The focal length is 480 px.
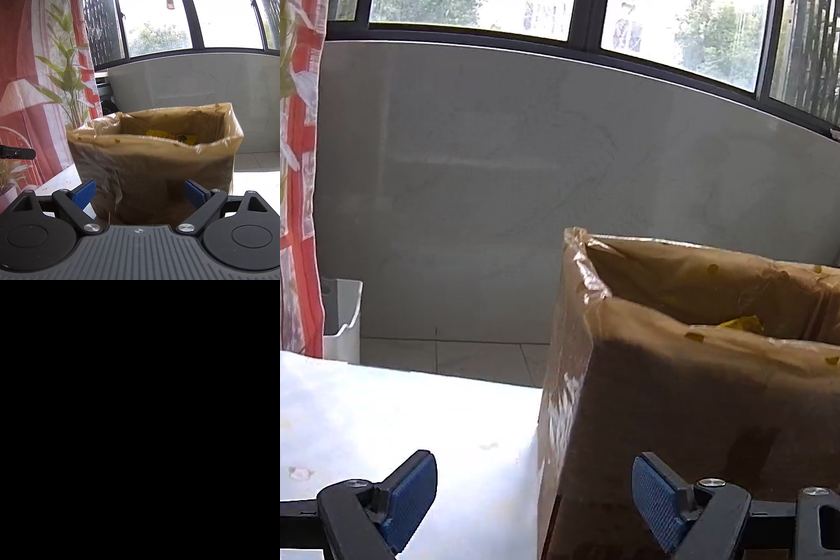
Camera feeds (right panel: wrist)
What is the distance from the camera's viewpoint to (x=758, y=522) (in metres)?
0.084

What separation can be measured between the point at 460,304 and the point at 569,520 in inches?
53.60

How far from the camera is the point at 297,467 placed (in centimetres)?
36.5

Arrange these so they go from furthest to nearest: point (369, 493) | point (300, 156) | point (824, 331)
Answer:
point (300, 156)
point (824, 331)
point (369, 493)

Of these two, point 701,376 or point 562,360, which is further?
point 562,360

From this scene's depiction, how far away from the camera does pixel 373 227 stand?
1.419 m

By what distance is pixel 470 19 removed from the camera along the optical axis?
1387 millimetres

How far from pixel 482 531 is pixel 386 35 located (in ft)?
4.738

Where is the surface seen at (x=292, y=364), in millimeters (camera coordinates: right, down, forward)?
(-332, 97, 521)

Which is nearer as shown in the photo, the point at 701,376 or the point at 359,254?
the point at 701,376

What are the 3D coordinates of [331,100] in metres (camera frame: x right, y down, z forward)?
(-0.665, -0.558, 1.244)

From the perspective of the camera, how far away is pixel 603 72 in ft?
4.628

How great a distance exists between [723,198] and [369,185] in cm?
121.2

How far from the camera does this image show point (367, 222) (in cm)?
141.2

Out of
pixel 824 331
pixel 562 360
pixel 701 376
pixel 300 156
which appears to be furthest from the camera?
pixel 300 156

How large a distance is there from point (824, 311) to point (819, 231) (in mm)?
1647

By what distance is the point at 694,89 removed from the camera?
4.913ft

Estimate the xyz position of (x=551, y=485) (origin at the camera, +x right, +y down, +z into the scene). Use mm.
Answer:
(-5, 141, 308)

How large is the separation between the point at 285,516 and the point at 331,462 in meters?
0.365

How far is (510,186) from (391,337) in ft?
2.174

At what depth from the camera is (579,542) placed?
11.59 inches

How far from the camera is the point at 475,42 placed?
1.371 meters

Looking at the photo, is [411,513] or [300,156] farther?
[300,156]
